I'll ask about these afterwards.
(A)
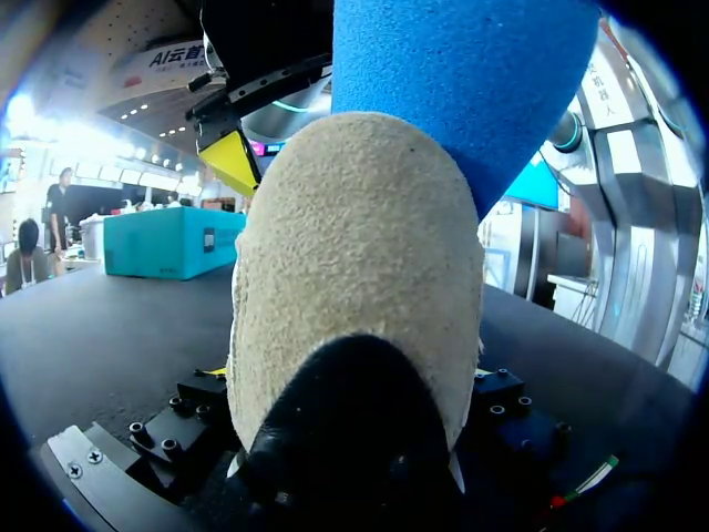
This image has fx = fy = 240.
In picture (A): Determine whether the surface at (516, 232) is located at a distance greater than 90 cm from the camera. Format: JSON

{"answer": true}

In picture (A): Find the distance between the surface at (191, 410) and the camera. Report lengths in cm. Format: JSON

{"answer_cm": 7}

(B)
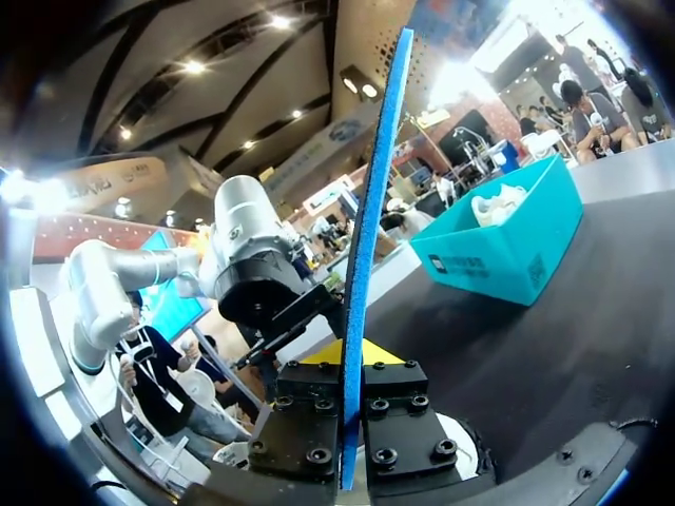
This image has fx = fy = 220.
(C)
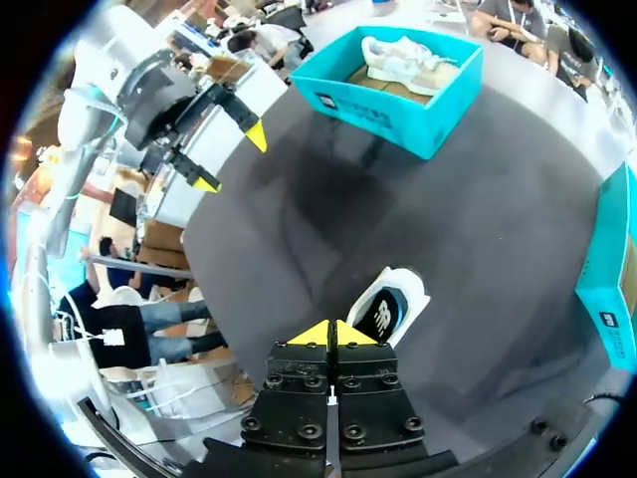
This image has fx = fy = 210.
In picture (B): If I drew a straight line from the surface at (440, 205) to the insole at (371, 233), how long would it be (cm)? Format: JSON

{"answer_cm": 250}

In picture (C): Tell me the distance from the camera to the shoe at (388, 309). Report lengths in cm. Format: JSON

{"answer_cm": 26}

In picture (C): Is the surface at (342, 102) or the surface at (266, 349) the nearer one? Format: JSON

{"answer": "surface at (342, 102)"}

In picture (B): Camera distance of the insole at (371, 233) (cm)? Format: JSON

{"answer_cm": 7}

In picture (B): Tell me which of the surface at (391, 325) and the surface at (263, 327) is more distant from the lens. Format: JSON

{"answer": "surface at (391, 325)"}

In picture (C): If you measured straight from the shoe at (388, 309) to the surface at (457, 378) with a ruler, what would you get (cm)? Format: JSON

{"answer_cm": 20}

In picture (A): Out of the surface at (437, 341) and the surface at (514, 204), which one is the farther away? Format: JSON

{"answer": "surface at (514, 204)"}

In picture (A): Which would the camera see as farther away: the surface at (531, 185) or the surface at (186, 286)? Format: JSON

{"answer": "surface at (531, 185)"}

